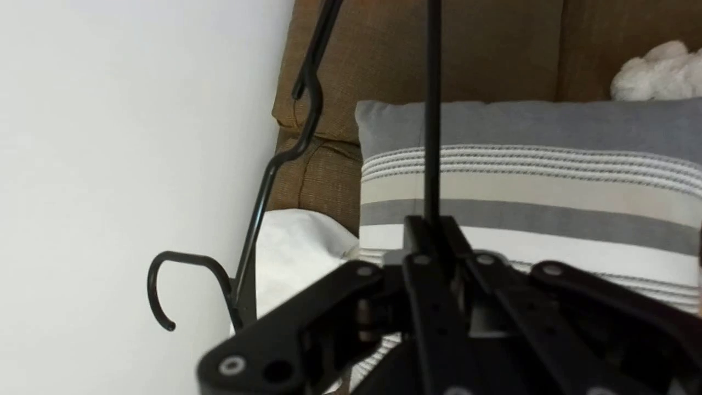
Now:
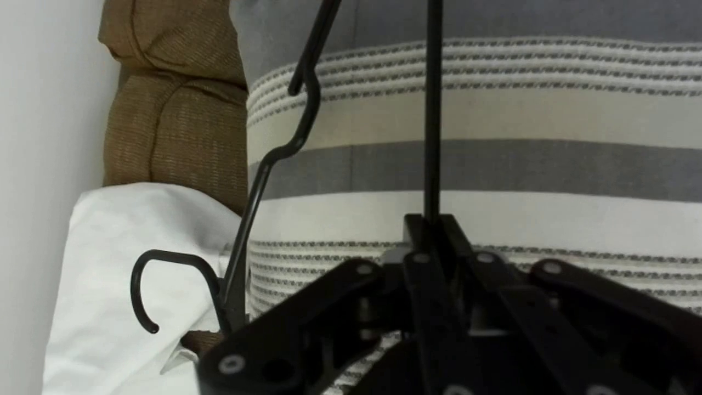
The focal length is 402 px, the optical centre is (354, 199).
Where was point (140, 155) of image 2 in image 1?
[293, 191]
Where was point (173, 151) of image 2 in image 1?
[314, 189]
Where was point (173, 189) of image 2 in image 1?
[313, 214]
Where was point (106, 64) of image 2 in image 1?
[273, 128]
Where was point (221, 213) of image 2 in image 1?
[341, 231]
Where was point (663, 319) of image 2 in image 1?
on the gripper
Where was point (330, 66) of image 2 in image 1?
[405, 157]
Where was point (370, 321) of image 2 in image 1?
on the gripper
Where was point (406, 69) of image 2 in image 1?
[443, 161]
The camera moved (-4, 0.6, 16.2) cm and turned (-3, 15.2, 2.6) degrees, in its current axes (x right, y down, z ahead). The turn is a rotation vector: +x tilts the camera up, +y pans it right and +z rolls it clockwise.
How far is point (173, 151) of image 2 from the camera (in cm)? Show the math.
Match in image 1: (314, 189)
Lens distortion: small
Corrected for the turn = (314, 189) rotated by (3, -15.2, -2.6) degrees = (199, 171)
Parallax in x = 199 - 173 = 26 px
Pixels from centre = 199 - 354 = -155 px
Depth = (focal length * move right - pixels from centre * move ahead) / parallax = (402 * (-4) - (-155) * 16.2) / 26 = (-1608 - (-2511)) / 26 = 903 / 26 = 34.7 cm
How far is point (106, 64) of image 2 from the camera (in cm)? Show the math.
Match in image 1: (273, 128)
Lens distortion: small
Corrected for the turn = (273, 128) rotated by (3, -15.2, -2.6) degrees = (147, 105)
Parallax in x = 147 - 106 = 41 px
Pixels from centre = 147 - 354 = -207 px
Depth = (focal length * move right - pixels from centre * move ahead) / parallax = (402 * (-4) - (-207) * 16.2) / 41 = (-1608 - (-3353.4)) / 41 = 1745.4 / 41 = 42.6 cm
